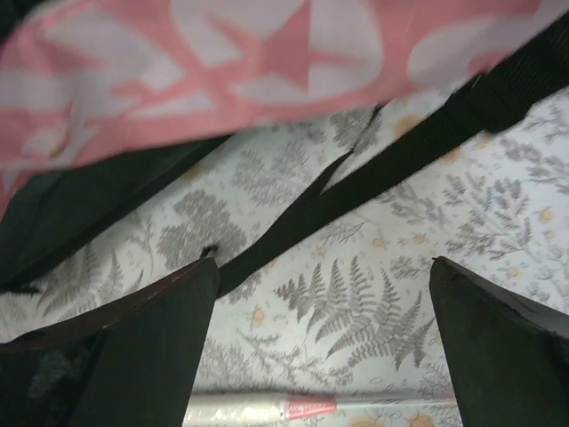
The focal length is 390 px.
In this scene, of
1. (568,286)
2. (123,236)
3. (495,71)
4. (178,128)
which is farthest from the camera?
(123,236)

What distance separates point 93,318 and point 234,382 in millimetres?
316

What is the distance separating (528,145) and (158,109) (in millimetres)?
370

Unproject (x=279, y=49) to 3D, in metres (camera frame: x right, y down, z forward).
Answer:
(-0.002, -0.073, 0.173)

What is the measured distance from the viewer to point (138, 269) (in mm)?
420

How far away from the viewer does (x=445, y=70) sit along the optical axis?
165mm

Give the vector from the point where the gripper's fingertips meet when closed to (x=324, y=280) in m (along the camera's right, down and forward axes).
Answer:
(0.026, 0.047, 0.236)

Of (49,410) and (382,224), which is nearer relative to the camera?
(49,410)

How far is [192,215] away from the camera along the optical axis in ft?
1.39

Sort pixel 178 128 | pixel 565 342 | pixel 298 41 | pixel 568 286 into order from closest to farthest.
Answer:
pixel 565 342 → pixel 298 41 → pixel 178 128 → pixel 568 286

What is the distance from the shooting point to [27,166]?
0.20 meters

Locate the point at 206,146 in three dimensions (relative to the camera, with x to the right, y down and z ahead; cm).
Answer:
(-7.4, -6.5, 38.2)

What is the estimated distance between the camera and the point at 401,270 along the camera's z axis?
0.37m

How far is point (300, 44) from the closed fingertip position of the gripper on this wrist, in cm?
9.7

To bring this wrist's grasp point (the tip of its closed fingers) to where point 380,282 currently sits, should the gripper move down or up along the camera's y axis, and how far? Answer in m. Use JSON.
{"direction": "down", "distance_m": 0.049}

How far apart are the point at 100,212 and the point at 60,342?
357 millimetres

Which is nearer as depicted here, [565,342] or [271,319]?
[565,342]

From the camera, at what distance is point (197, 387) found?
14.96 inches

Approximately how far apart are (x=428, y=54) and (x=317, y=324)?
0.915 ft

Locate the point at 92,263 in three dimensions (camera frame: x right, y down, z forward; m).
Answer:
(-0.204, 0.054, 0.431)

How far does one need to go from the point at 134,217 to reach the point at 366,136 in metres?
0.27

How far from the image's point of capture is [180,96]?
19.4 centimetres

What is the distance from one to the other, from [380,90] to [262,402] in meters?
0.30

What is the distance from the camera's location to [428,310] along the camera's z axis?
360 millimetres

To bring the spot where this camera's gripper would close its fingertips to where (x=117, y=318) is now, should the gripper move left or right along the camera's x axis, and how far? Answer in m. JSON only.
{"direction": "left", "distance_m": 0.052}

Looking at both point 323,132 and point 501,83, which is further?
point 323,132

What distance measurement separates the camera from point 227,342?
0.39 metres
